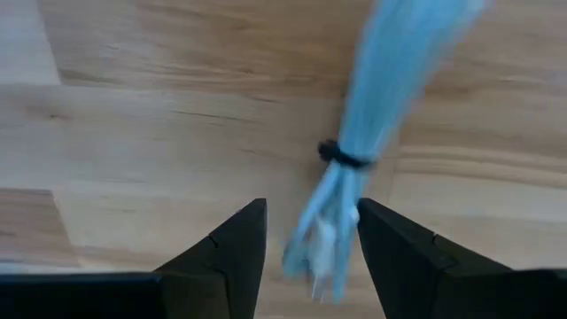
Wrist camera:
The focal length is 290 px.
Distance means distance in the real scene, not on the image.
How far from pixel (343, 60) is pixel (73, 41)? 90 mm
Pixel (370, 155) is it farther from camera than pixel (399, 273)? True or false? true
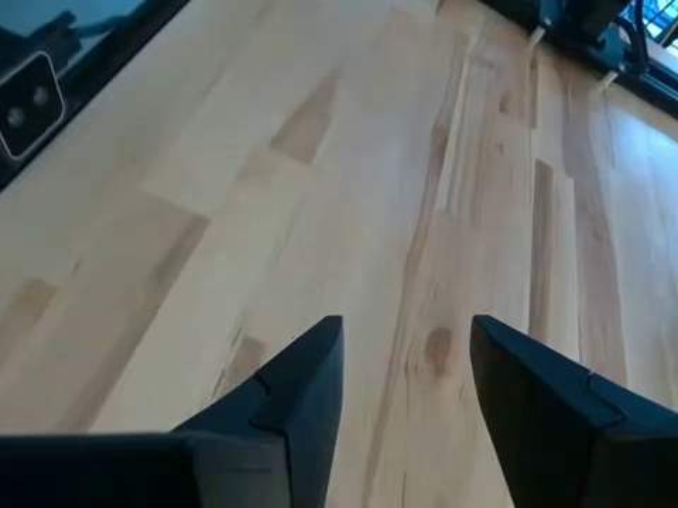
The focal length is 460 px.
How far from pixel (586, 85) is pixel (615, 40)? 91 mm
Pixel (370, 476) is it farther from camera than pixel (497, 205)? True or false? false
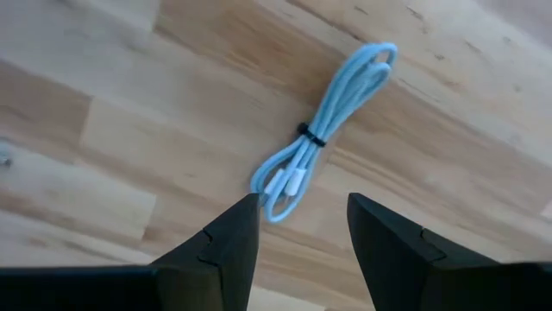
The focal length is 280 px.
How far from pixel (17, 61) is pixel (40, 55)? 12 mm
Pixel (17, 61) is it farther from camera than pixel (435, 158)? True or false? false
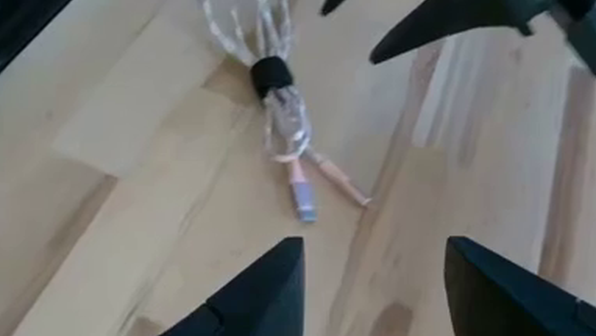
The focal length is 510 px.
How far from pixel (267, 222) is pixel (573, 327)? 206 mm
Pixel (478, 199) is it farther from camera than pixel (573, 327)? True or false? true
